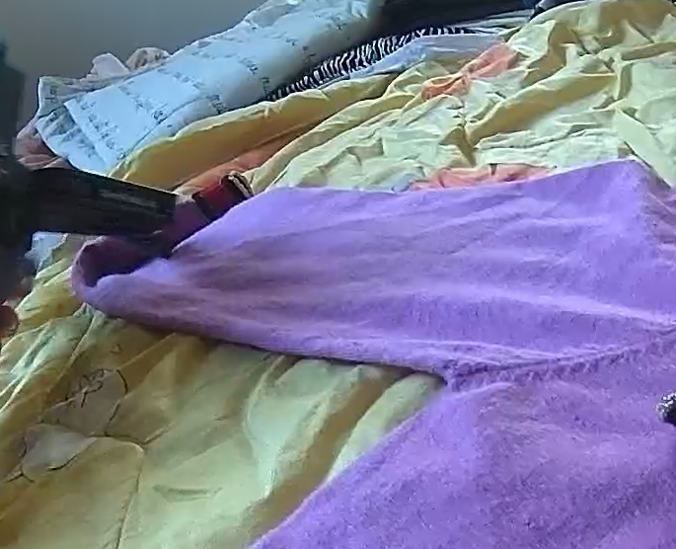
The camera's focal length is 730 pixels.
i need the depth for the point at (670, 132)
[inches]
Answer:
13.7
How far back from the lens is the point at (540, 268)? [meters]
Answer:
0.279
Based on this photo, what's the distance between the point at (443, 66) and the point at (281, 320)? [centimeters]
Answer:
43.7
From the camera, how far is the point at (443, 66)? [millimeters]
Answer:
671
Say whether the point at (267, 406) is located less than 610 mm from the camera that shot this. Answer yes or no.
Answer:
Yes
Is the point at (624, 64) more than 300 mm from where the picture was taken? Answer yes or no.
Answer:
Yes
